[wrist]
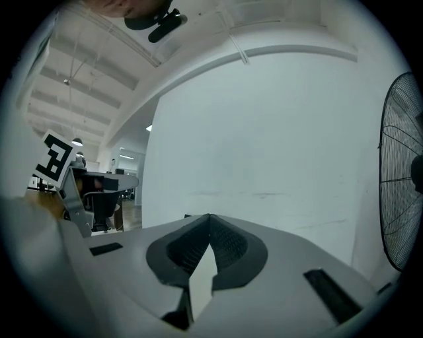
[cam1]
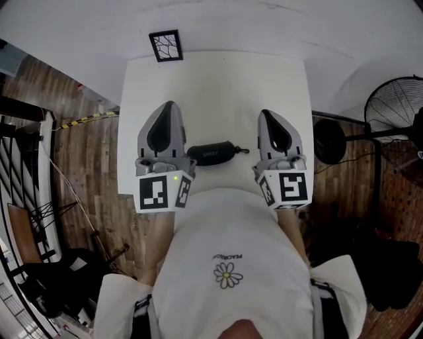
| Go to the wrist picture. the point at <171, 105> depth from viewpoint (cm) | 84.3 |
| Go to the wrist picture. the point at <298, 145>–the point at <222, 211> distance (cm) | 47.3 |
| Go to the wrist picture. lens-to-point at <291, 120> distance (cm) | 38.4 |
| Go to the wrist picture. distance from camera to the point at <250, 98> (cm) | 49.9 |
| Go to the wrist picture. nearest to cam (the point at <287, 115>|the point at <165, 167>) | point at <287, 115> |
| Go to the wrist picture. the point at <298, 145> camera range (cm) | 35.8 |
